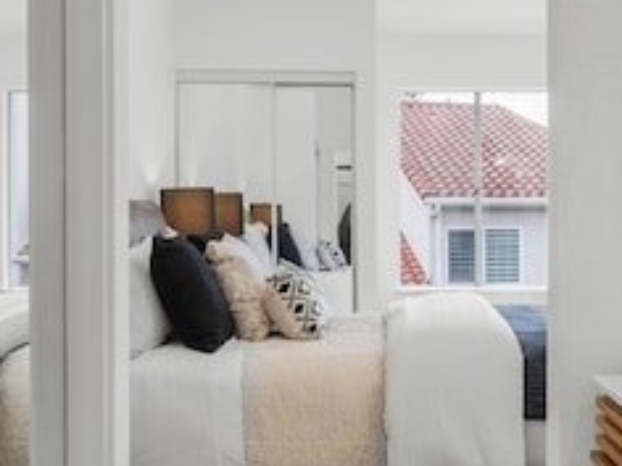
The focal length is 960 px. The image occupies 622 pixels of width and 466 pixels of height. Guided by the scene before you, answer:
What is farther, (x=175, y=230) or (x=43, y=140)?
(x=175, y=230)

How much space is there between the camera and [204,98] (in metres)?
6.32

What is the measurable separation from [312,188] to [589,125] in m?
4.56

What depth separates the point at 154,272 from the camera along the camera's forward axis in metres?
3.50

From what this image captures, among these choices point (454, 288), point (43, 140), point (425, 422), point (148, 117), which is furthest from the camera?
point (454, 288)

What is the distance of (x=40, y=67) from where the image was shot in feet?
6.02

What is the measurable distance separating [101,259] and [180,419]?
4.50 ft

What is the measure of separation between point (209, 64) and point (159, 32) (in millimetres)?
629

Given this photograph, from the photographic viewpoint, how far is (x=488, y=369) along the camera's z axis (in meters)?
3.10

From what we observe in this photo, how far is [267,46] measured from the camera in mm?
6326

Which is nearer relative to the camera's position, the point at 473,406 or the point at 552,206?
the point at 552,206

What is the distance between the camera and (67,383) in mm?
1862

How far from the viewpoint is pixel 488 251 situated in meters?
7.99

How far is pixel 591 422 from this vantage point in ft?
6.26

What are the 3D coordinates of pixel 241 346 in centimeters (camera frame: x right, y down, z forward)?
(-25, 41, 347)

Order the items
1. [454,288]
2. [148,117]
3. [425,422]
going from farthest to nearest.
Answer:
[454,288], [148,117], [425,422]

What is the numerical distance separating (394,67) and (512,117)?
1.11 meters

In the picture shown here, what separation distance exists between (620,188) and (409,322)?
149 centimetres

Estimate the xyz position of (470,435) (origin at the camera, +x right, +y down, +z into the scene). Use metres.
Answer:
(0.51, 0.65, 3.02)

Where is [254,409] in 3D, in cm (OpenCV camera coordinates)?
(-18, 58, 313)

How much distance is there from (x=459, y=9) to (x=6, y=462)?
5771 millimetres

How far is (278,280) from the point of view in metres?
3.70

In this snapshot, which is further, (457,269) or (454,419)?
(457,269)
